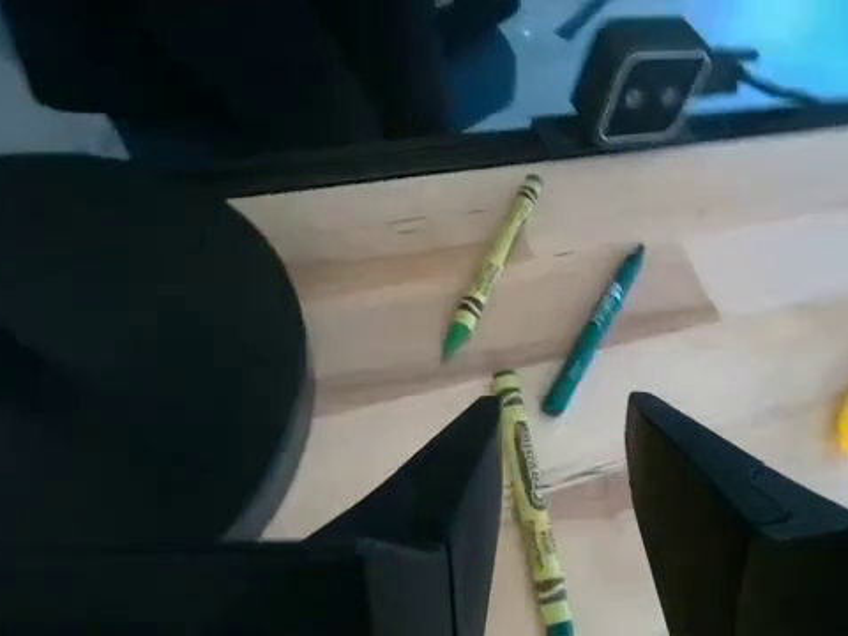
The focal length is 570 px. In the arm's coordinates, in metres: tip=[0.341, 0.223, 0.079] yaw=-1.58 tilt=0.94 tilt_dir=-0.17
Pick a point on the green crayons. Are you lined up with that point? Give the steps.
Green crayons: pixel (493, 265)
Where the gripper would land if lowered straight down: (481, 521)
Gap right in the image ≈ 0.001 m
Gap up in the image ≈ 0.096 m
Image right, in the arm's axes = (cos(yaw), sin(yaw)) = (cos(-1.58), sin(-1.58)) = (-0.009, -1.000)
Image up, in the arm's axes = (-sin(yaw), cos(yaw)) = (1.000, -0.009)
Move = gap right · image right + gap up · image up = 0.001 · (-0.009, -1.000) + 0.096 · (1.000, -0.009) = (0.096, -0.002) m
New position = tip + move = (0.341, 0.223) + (0.096, -0.002) = (0.437, 0.221) m
Length of the move = √(0.096² + (-0.002)²) = 0.096 m
Lined up (within 0.02 m)? 0.096 ≥ 0.02, so no
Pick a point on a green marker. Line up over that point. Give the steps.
Green marker: pixel (596, 327)
Where the gripper would land if lowered straight down: (481, 521)
Gap right in the image ≈ 0.040 m
Gap up in the image ≈ 0.072 m
Image right, in the arm's axes = (cos(yaw), sin(yaw)) = (cos(-1.58), sin(-1.58)) = (-0.009, -1.000)
Image up, in the arm's axes = (-sin(yaw), cos(yaw)) = (1.000, -0.009)
Move = gap right · image right + gap up · image up = 0.040 · (-0.009, -1.000) + 0.072 · (1.000, -0.009) = (0.072, -0.041) m
New position = tip + move = (0.341, 0.223) + (0.072, -0.041) = (0.413, 0.182) m
Length of the move = √(0.072² + (-0.041)²) = 0.083 m
Already lined up (within 0.02 m)? 0.083 ≥ 0.02, so no
